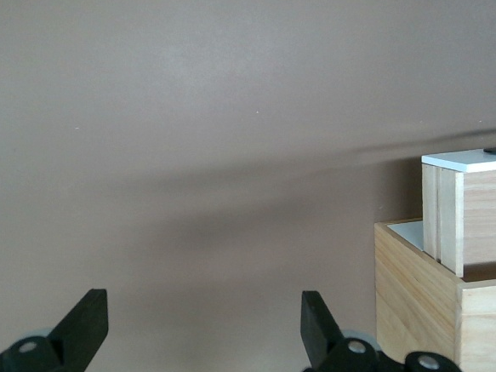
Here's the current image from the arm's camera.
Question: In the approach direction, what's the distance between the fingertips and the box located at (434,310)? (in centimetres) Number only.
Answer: 22.7

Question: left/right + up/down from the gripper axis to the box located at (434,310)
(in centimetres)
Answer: right 26.5, down 12.6

